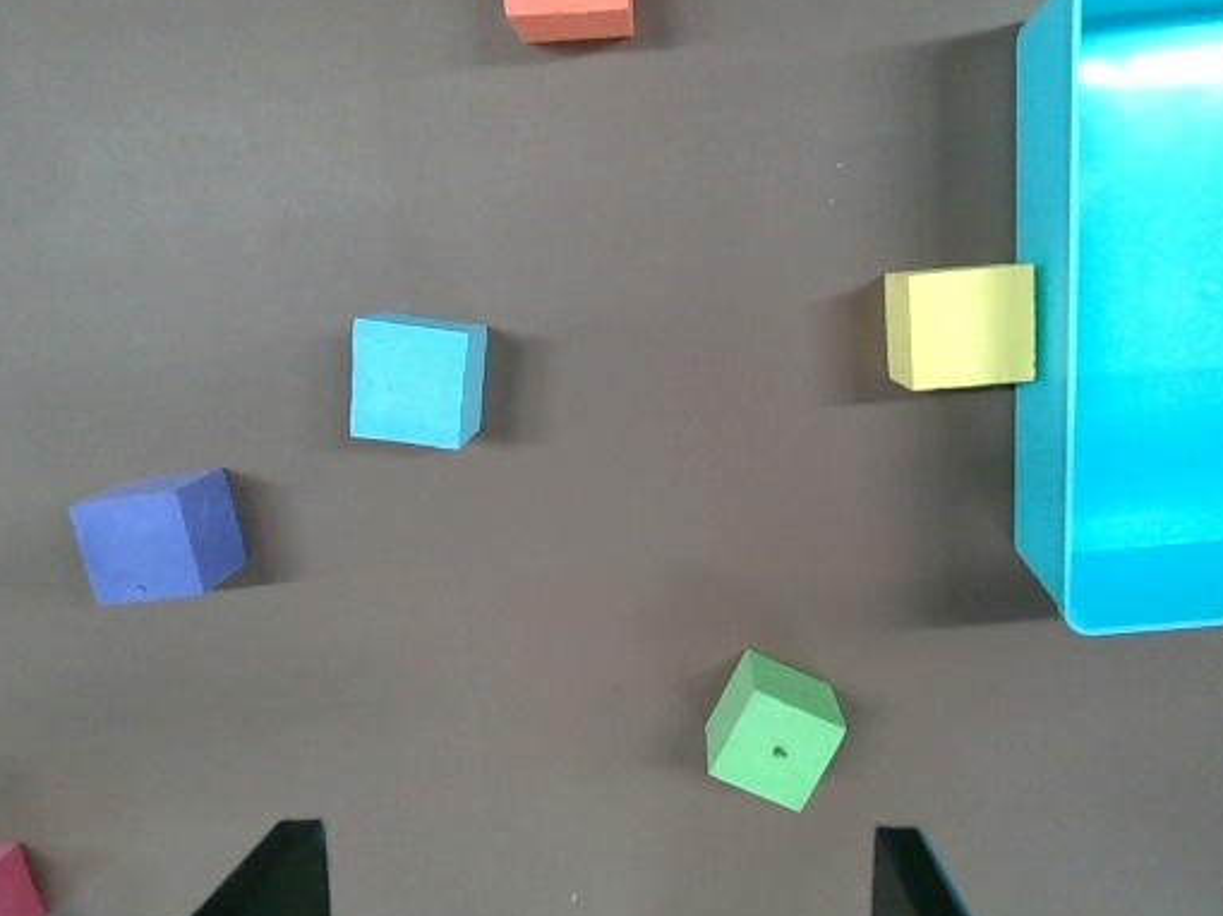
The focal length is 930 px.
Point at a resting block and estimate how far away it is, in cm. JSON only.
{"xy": [773, 727], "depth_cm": 53.4}
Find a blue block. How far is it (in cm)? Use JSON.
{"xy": [161, 540], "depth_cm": 50.7}
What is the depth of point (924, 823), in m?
0.62
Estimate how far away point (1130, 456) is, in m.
0.55
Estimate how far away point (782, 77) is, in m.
0.50
